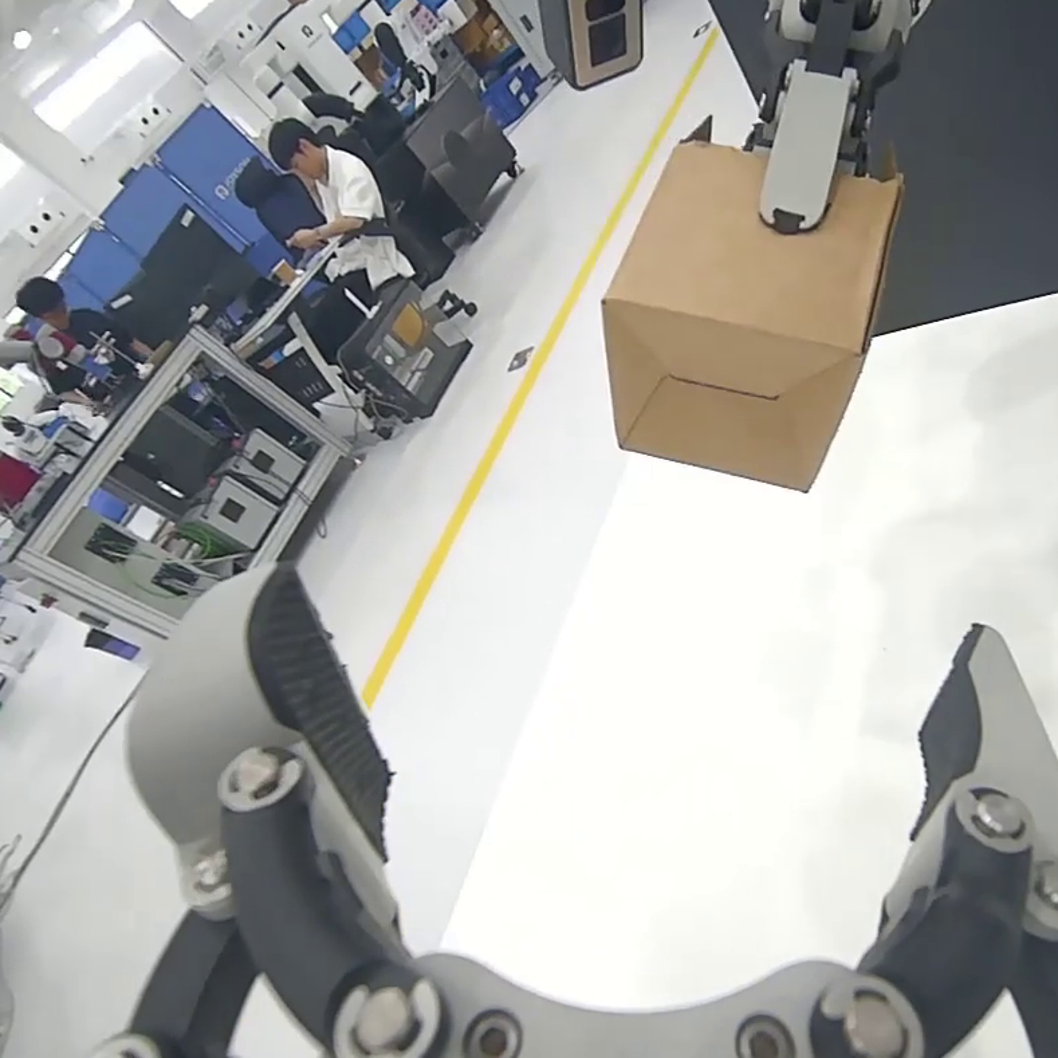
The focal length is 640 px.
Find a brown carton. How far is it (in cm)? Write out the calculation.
Position in the image: (735, 330)
Opposite edges: (613, 280), (868, 337)
Size in pixels = sqrt((868 - 613)^2 + (337 - 280)^2) = 261 px
Actual size ≈ 8.4 cm
Depth = focal length * actual size / size in pixels = 640 * 8.4 / 261 = 20.6 cm
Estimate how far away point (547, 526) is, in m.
1.99
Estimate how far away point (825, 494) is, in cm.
57.6
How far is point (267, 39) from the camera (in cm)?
342.2
